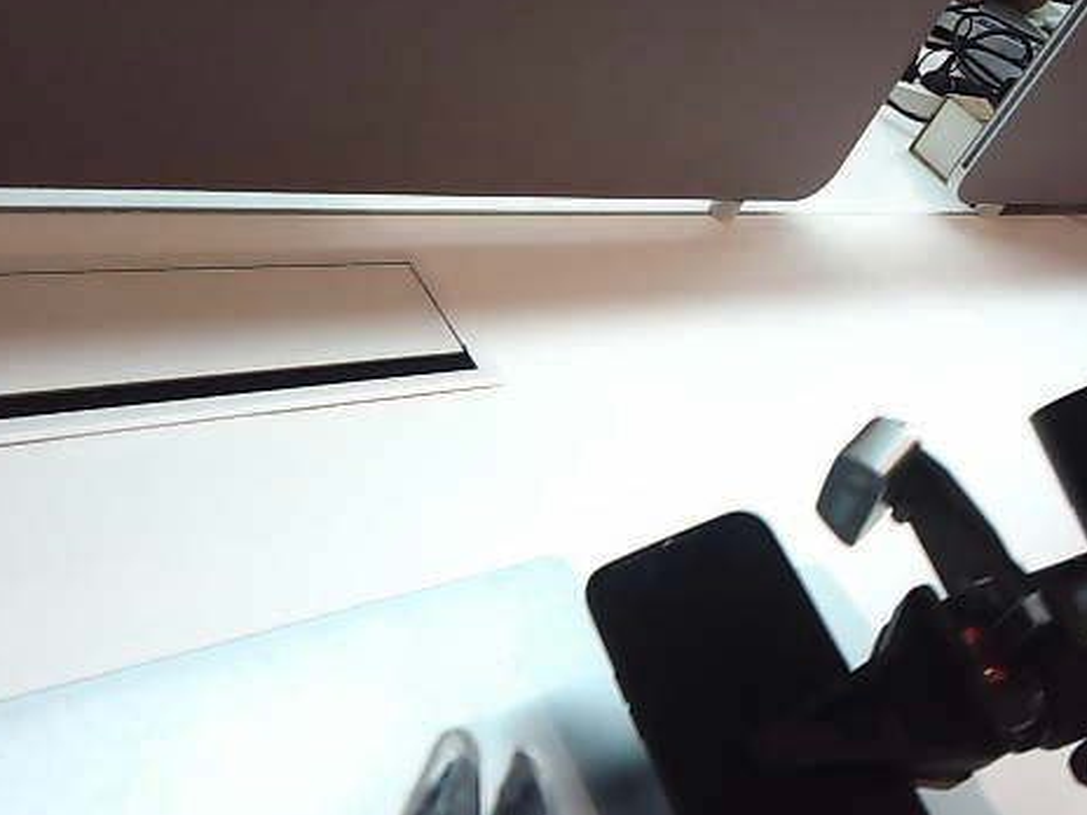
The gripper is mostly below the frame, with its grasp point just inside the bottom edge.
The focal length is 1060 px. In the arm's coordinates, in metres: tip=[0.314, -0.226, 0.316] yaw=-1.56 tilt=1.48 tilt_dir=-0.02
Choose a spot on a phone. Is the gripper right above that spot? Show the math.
Phone: pixel (708, 624)
Going straight down, the gripper lands: below the image
Gap right in the image ~ 0.130 m
Gap up in the image ~ 0.224 m
Image right, in the arm's axes = (cos(yaw), sin(yaw)) = (cos(-1.56), sin(-1.56)) = (0.011, -1.000)
Image up, in the arm's axes = (-sin(yaw), cos(yaw)) = (1.000, 0.011)
Move = gap right * image right + gap up * image up = 0.130 * (0.011, -1.000) + 0.224 * (1.000, 0.011) = (0.225, -0.128) m
Target = tip + move = (0.314, -0.226) + (0.225, -0.128) = (0.539, -0.354) m
Distance to move = sqrt(0.225**2 + (-0.128)**2) = 0.259 m
Lined up (within 0.02 m)? 0.259 >= 0.02, so no
